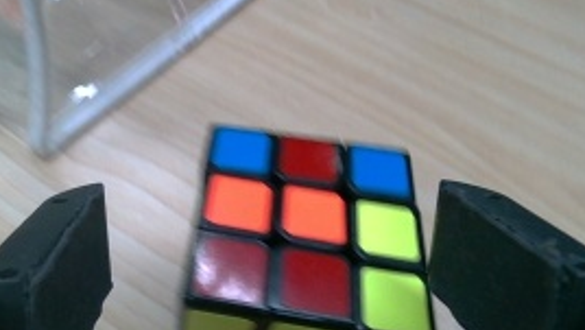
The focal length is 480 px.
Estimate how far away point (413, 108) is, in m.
0.236
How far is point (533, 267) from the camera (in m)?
0.069
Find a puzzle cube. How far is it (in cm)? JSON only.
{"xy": [306, 324], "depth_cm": 10.1}
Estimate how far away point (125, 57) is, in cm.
23.6
